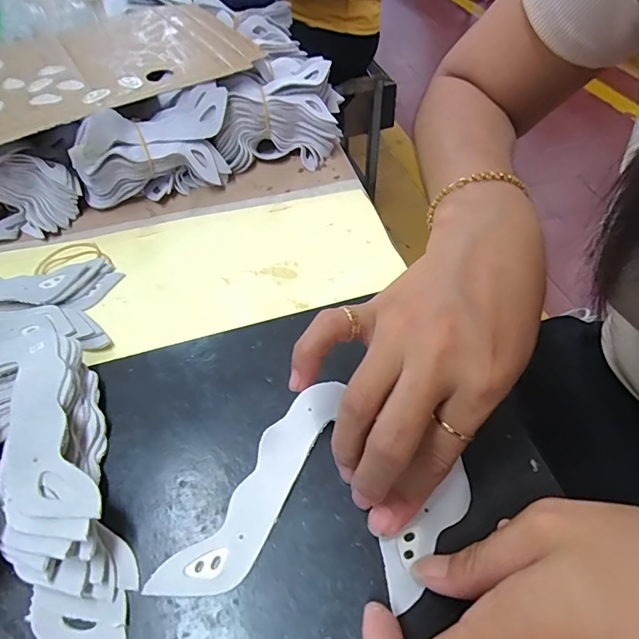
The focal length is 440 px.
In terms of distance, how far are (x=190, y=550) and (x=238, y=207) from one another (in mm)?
281

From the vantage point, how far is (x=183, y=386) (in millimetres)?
252

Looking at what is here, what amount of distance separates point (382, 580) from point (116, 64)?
46.0cm

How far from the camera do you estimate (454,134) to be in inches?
11.19

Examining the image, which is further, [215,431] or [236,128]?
[236,128]

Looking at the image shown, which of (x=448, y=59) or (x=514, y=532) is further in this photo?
(x=448, y=59)

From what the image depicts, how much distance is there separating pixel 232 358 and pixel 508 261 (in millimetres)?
159

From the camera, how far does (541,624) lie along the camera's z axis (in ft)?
0.428

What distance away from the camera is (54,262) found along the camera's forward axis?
351mm

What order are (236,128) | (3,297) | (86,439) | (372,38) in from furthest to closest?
(372,38) > (236,128) > (3,297) > (86,439)

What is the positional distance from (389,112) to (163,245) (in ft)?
3.529

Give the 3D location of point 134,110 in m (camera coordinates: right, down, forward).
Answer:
(-0.157, -0.177, 0.375)

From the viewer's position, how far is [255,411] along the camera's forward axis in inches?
9.57

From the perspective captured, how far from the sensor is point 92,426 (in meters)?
0.231

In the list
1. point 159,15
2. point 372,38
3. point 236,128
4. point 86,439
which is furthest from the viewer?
point 372,38

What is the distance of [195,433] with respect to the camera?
0.236 metres

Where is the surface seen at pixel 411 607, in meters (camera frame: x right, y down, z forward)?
(0.038, 0.119, 0.183)

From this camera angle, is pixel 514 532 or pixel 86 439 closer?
pixel 514 532

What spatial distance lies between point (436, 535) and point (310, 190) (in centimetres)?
30.5

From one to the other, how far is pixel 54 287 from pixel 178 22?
34.4 centimetres

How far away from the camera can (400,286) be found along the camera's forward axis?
0.215m

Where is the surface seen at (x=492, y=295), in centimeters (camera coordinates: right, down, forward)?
(7.6, -1.0, 19.5)

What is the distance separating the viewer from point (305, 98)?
422 mm
